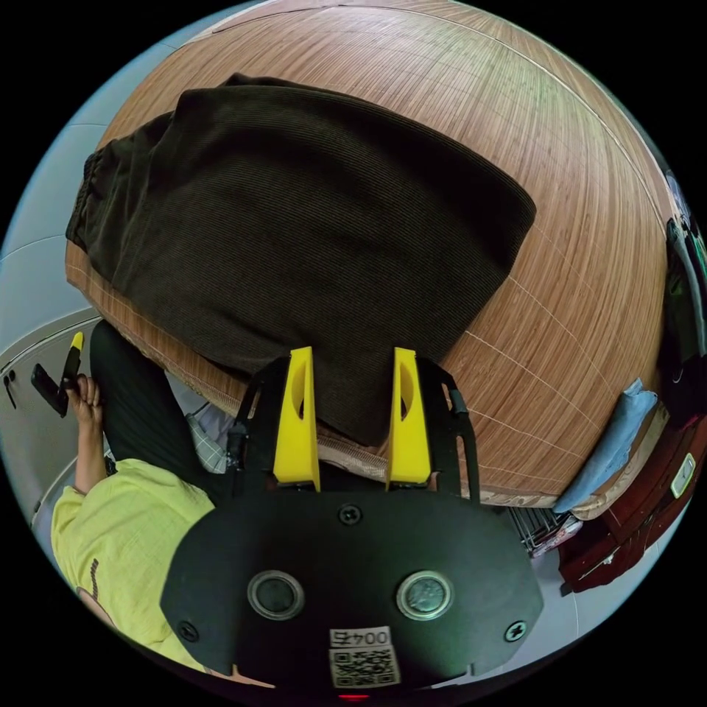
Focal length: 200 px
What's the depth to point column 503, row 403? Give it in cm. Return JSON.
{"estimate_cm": 23.2}
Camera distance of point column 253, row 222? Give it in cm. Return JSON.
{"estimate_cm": 15.4}
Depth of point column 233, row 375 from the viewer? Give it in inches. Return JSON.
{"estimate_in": 9.4}
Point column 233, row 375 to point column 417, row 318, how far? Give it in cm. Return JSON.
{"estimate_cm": 23.0}
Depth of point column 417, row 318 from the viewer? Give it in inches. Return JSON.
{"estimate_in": 7.0}
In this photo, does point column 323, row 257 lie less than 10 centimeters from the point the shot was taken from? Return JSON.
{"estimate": false}
